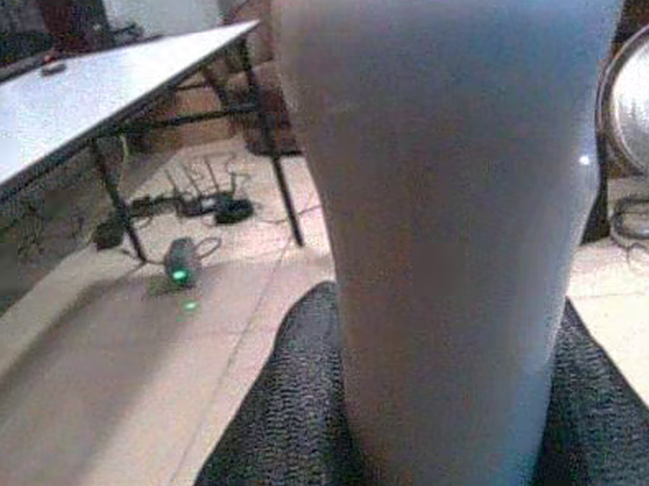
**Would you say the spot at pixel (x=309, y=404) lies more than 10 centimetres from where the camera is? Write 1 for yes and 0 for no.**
0

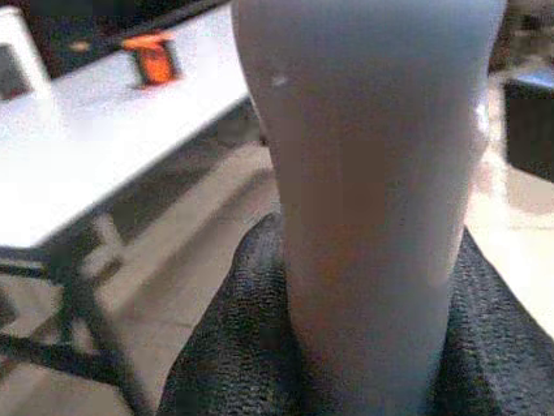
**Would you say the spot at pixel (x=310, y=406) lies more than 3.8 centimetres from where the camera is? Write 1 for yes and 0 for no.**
1

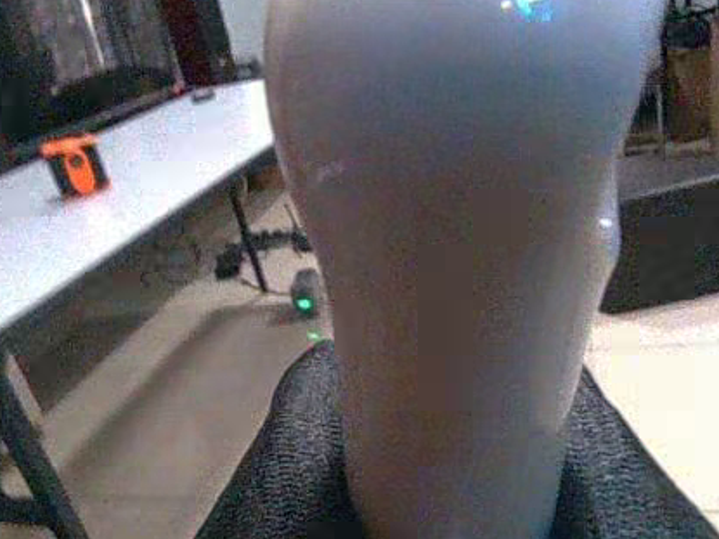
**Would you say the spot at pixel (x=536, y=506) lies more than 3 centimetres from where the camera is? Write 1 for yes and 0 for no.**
1

